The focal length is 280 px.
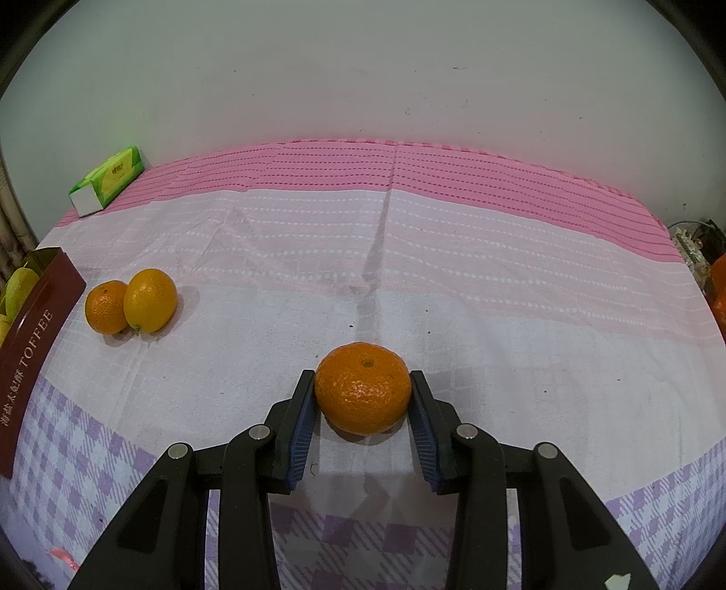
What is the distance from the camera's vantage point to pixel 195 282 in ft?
0.56

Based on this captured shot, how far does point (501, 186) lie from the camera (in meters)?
0.26

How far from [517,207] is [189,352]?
29.9 cm

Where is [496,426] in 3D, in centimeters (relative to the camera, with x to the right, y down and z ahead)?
(6.3, 5.5, 11.0)

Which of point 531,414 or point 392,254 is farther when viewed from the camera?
point 392,254

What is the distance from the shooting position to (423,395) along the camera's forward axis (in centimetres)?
9.7

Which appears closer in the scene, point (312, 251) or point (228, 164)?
point (312, 251)

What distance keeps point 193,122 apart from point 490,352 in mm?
490

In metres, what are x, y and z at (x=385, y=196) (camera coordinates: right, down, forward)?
(0.022, -0.098, 0.232)

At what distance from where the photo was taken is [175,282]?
171 mm

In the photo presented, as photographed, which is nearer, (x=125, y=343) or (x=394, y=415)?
(x=394, y=415)

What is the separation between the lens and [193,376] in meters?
0.13

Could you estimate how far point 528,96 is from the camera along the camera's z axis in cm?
23.9

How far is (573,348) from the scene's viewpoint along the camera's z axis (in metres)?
0.13

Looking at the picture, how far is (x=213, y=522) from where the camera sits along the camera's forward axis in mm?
81
